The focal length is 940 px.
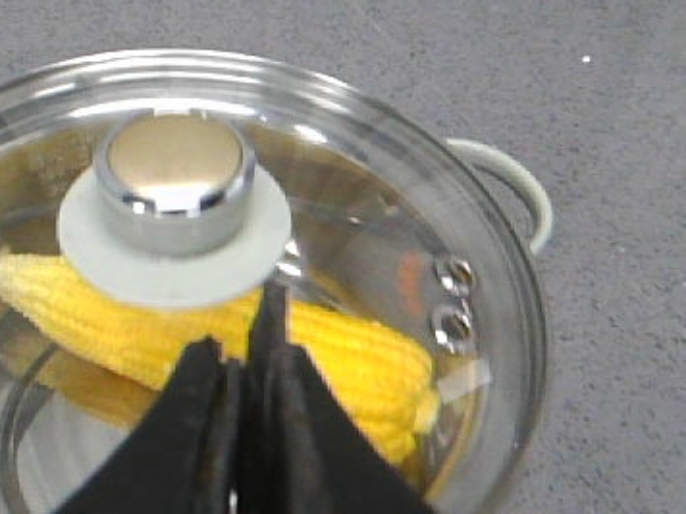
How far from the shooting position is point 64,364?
0.379 meters

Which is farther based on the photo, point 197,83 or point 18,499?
point 197,83

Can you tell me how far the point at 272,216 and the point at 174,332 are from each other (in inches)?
3.43

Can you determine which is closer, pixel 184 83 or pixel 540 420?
pixel 540 420

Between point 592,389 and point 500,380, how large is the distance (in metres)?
0.181

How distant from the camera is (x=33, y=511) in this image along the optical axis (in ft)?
1.160

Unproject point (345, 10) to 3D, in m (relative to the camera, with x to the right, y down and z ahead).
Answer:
(0.002, -0.173, 0.655)

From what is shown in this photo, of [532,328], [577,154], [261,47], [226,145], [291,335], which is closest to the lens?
[226,145]

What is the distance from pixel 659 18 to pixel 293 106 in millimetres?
412

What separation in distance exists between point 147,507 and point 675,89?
2.022 feet

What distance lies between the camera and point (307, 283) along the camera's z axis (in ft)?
1.281

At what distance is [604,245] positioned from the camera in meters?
0.530

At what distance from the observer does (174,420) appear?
9.4cm

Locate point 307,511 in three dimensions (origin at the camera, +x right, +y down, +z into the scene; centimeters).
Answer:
(-0.3, 2.1, 7.8)

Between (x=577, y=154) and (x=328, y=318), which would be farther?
(x=577, y=154)

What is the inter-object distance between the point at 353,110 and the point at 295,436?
0.287 metres

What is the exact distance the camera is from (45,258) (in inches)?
14.72

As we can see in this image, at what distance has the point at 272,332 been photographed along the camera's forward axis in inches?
4.68

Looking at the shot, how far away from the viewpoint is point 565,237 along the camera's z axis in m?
0.531

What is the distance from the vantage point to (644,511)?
427mm

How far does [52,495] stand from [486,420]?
173 mm

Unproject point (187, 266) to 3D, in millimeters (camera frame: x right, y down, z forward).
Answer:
(-44, 3, 268)

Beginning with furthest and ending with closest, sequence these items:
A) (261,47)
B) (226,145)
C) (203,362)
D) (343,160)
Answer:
(261,47)
(343,160)
(226,145)
(203,362)
